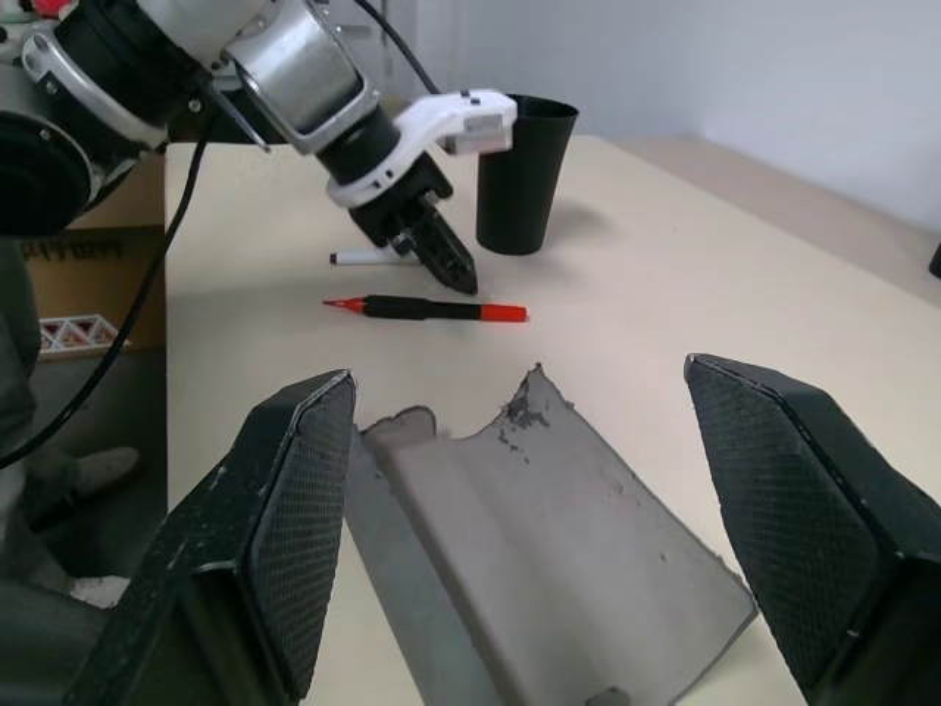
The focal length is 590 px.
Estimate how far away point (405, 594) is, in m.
0.213
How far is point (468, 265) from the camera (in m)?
0.410
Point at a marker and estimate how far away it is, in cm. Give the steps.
Position in the image: (427, 308)
Endpoints: (324, 304), (526, 314)
Apparent size = √((526 - 324)² + (314 - 304)²) = 202 px
Physical size ≈ 14.1 cm
Distance = focal length · physical size / apparent size = 590 · 14.1 / 202 = 41.2 cm
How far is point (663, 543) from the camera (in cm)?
23.0
